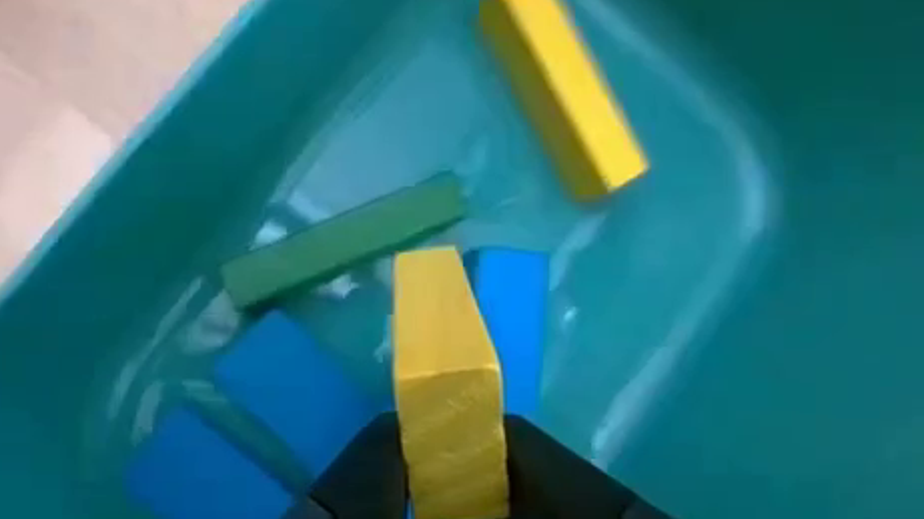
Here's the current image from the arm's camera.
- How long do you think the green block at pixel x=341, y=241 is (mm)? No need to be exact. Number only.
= 76
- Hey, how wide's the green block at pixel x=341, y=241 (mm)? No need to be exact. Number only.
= 16
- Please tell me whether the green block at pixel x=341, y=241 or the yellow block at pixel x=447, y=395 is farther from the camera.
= green block
